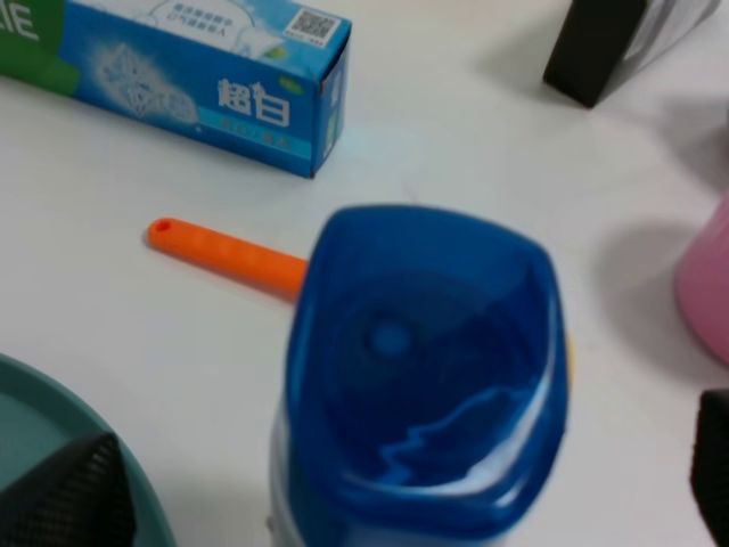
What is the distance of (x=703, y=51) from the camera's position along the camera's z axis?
1.453 ft

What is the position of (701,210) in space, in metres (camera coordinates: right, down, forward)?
(0.170, -0.030, 0.350)

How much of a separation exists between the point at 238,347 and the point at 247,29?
13.2 centimetres

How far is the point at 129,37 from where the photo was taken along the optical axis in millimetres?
289

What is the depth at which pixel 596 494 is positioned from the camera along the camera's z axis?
246mm

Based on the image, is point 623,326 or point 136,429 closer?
point 136,429

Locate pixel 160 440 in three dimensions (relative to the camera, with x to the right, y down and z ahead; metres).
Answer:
(-0.067, 0.057, 0.232)

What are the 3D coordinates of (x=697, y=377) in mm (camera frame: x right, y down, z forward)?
(137, 44, 285)

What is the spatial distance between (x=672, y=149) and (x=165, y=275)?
27.4 cm

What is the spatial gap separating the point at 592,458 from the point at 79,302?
0.198m

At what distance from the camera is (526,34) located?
1.423ft

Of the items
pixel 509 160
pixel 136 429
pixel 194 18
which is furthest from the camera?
pixel 509 160

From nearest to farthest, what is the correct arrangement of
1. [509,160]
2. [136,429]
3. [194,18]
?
1. [136,429]
2. [194,18]
3. [509,160]

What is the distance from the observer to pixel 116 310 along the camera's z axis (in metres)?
0.261

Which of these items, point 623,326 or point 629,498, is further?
point 623,326

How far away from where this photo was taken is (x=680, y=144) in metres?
0.383

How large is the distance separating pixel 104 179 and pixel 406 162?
0.459 feet

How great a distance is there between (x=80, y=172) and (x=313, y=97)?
0.107 meters

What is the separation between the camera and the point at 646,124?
15.32 inches

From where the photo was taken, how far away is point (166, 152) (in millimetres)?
319

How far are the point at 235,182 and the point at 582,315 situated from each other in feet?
0.534

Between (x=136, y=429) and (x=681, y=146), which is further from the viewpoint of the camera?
(x=681, y=146)

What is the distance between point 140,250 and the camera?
281 millimetres
